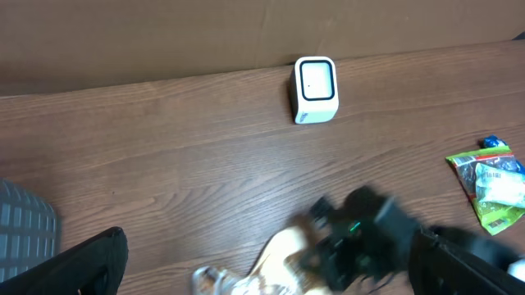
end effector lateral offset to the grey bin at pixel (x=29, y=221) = left by 32.0 cm
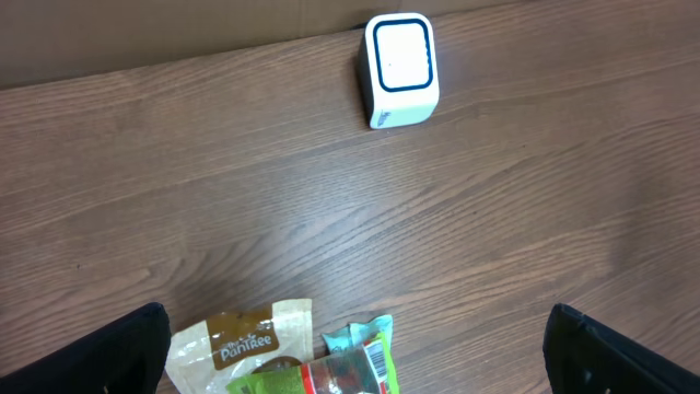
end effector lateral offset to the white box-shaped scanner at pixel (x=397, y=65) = right by 5.6 cm
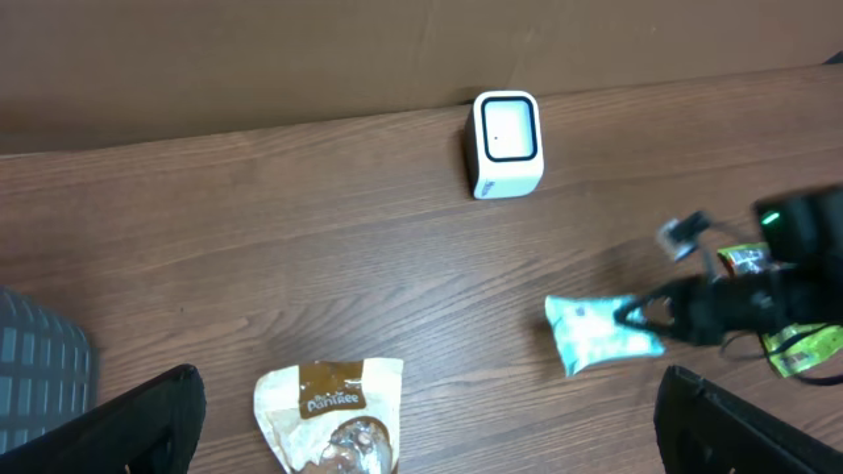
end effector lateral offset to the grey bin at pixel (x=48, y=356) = left by 32.0 cm
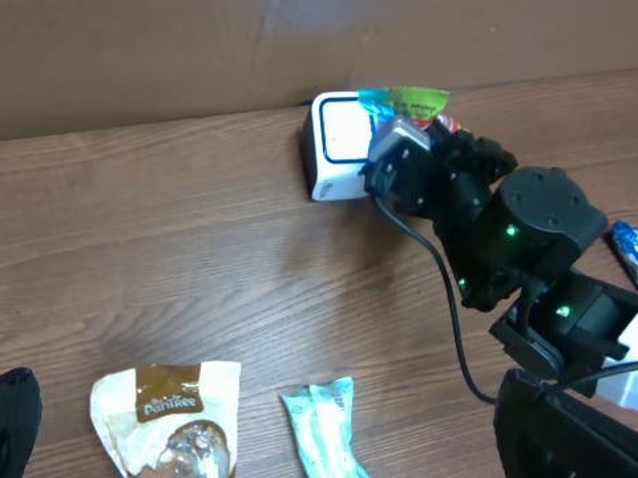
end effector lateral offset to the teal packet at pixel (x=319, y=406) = right by 6.4 cm
